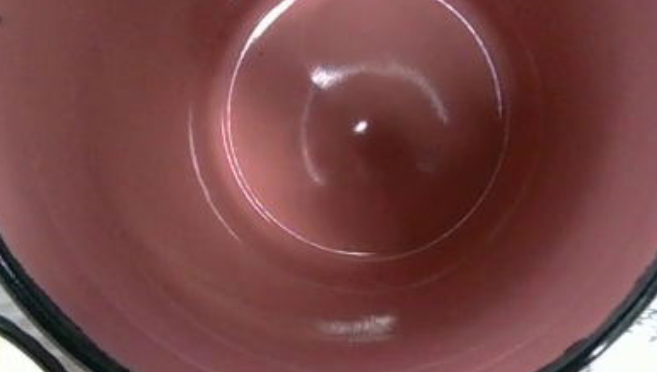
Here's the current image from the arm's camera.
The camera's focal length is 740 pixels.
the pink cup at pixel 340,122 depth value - 14 cm
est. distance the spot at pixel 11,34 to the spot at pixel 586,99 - 8 cm
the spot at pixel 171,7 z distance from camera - 12 cm
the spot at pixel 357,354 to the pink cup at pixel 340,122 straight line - 5 cm
